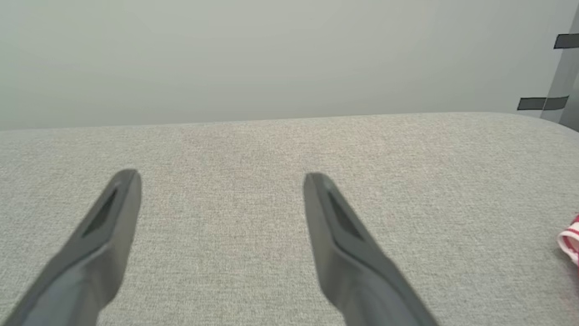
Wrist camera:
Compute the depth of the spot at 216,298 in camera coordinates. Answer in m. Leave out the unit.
0.243
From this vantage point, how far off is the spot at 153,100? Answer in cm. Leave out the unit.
65.7
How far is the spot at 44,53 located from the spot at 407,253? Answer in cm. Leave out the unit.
61.8
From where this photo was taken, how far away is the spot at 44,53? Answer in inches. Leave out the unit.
23.8
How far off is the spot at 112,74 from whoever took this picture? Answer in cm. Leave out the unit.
62.8
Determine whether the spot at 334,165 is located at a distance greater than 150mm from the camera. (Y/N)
Y
